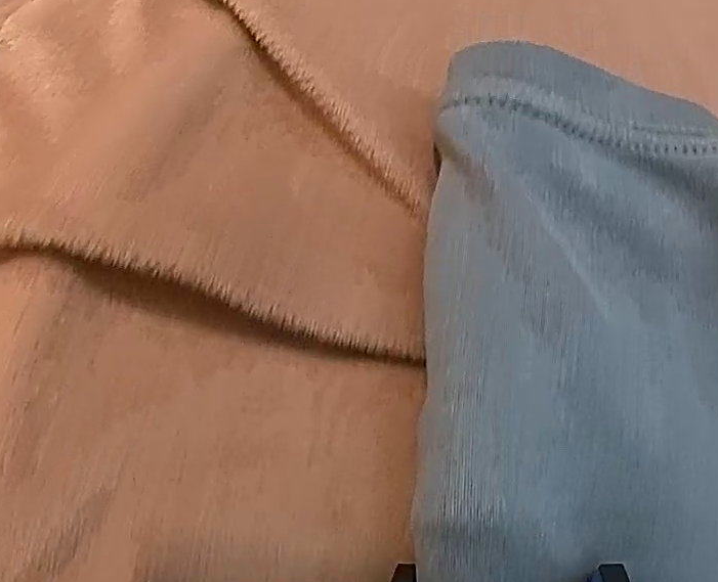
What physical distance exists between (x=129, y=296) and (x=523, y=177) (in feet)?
0.281

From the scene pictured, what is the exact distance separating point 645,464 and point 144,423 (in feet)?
0.314

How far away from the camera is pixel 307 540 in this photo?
0.342 feet

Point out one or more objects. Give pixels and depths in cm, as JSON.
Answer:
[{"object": "grey fleece garment", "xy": [707, 321], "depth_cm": 13.5}, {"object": "brown bed cover", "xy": [41, 169], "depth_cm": 11.6}]

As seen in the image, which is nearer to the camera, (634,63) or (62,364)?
(62,364)

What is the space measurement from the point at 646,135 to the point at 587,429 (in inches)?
3.29

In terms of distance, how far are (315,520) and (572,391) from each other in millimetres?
53

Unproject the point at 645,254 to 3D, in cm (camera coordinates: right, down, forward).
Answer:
(6.6, -1.0, 13.7)

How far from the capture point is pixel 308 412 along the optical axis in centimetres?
11.5

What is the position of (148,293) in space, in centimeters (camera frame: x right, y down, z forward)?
(-4.0, -0.1, 11.5)

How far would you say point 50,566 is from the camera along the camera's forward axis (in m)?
0.090

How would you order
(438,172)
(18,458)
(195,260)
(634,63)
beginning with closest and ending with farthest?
(18,458), (195,260), (438,172), (634,63)

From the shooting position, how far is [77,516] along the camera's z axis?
0.095 m

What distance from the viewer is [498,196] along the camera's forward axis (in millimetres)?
130

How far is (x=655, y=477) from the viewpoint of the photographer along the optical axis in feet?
0.364

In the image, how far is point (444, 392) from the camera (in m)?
0.110

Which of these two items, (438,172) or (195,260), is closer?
(195,260)

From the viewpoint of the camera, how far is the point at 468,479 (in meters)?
0.099
